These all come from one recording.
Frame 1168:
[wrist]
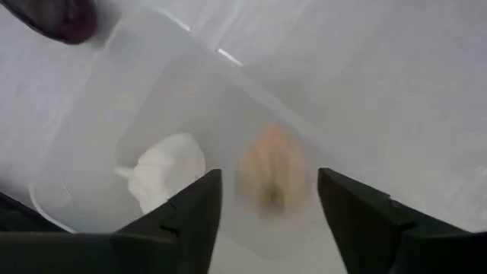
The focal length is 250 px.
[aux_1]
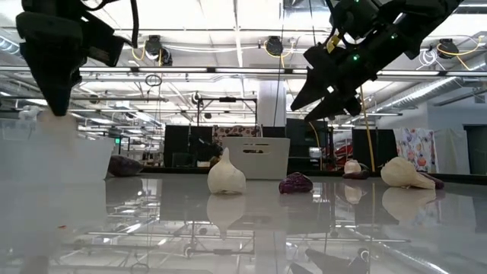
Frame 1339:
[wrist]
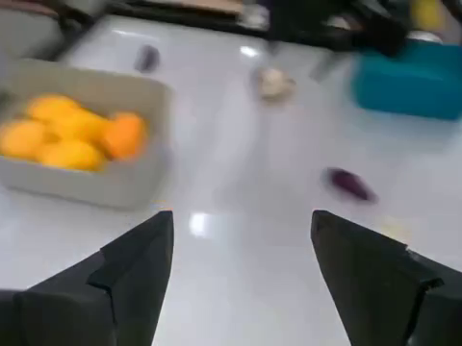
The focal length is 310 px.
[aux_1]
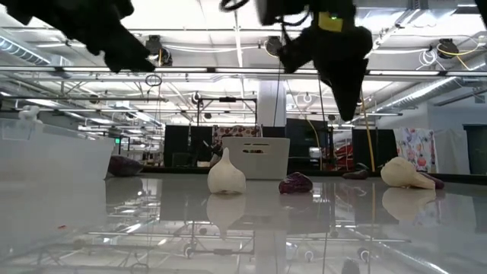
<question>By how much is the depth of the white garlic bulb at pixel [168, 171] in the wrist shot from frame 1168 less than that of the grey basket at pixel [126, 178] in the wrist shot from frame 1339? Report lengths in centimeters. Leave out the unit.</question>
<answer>15</answer>
